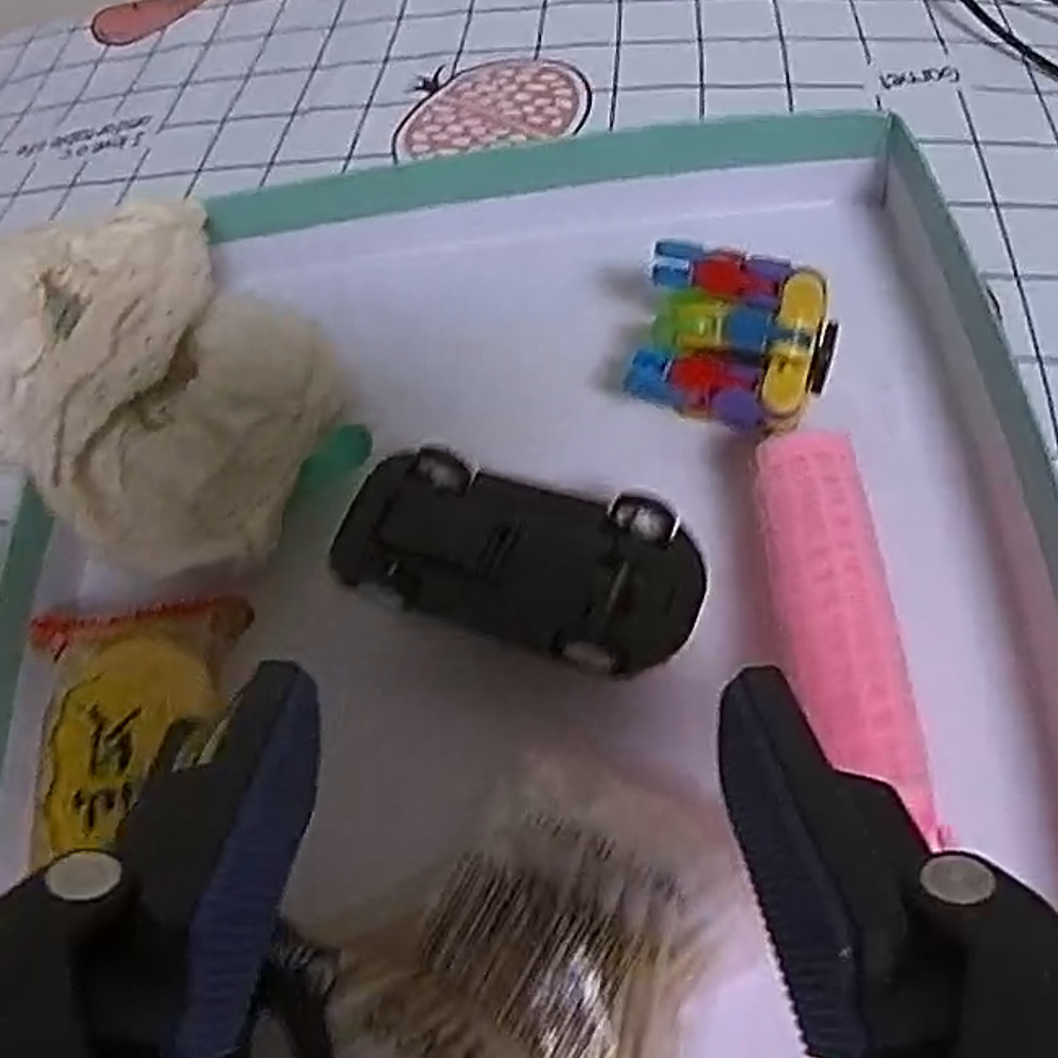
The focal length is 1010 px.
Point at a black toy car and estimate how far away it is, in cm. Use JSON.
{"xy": [603, 586], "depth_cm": 18.9}
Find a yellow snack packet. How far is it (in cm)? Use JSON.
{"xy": [132, 674], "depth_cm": 19.4}
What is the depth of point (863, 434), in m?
0.227
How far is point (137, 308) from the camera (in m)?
0.217
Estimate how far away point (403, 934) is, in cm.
15.1
